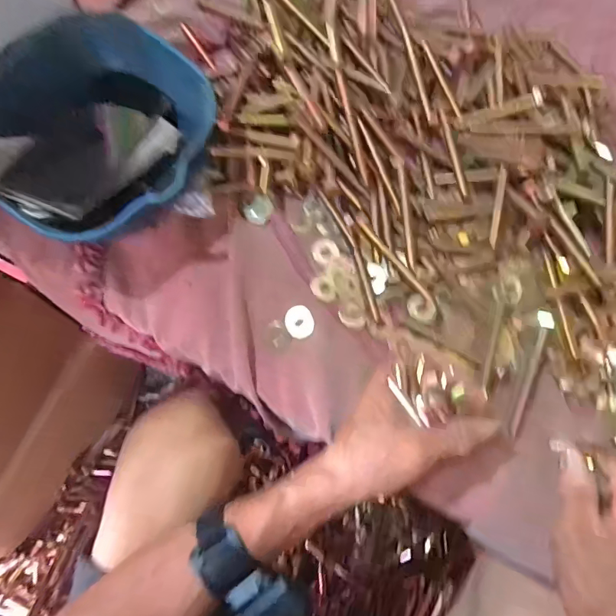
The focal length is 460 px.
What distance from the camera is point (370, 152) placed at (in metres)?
0.431

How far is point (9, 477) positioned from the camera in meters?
0.643

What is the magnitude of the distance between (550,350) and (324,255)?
0.219m

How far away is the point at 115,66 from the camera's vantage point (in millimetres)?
429

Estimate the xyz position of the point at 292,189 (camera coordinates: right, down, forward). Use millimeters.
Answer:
(-14, -113, 443)

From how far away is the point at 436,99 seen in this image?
1.512 ft

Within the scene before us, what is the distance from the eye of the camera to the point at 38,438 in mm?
673

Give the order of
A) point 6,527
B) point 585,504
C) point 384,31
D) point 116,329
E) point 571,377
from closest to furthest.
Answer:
point 585,504 < point 571,377 < point 116,329 < point 384,31 < point 6,527

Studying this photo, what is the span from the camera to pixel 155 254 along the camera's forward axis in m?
0.431

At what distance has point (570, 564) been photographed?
12.15 inches

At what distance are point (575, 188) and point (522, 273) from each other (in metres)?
0.087

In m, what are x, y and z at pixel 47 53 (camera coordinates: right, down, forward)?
(-0.218, -0.213, 0.400)

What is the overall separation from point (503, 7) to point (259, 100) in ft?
1.008

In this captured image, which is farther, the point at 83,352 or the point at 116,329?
the point at 83,352

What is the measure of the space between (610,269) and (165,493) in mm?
431

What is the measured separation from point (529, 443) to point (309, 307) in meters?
0.224

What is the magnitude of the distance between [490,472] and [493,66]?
383mm

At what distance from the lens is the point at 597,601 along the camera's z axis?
0.294 metres

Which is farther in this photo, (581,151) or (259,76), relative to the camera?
(259,76)

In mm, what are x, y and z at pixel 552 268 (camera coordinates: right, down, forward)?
(219, -35, 405)

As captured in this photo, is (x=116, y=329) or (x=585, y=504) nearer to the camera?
(x=585, y=504)

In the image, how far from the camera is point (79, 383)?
0.712m

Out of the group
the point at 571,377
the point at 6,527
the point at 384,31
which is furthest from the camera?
the point at 6,527
